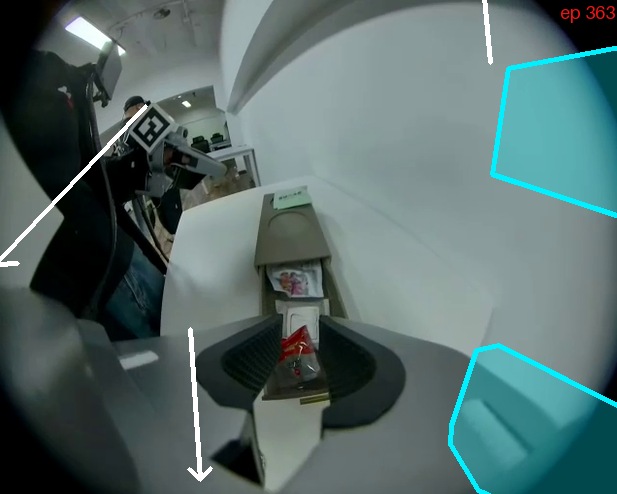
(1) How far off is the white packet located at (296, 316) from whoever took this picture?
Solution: 7.8 inches.
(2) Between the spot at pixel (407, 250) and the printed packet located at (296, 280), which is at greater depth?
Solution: The spot at pixel (407, 250).
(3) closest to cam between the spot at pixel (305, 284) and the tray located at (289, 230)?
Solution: The spot at pixel (305, 284).
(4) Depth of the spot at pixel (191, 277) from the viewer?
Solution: 10.7 inches.
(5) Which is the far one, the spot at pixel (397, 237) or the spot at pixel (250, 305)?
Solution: The spot at pixel (397, 237).
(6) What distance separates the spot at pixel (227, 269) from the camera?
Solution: 11.3 inches.
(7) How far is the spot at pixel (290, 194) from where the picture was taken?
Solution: 13.6 inches.
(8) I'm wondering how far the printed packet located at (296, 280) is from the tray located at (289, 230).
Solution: 3.6 inches.
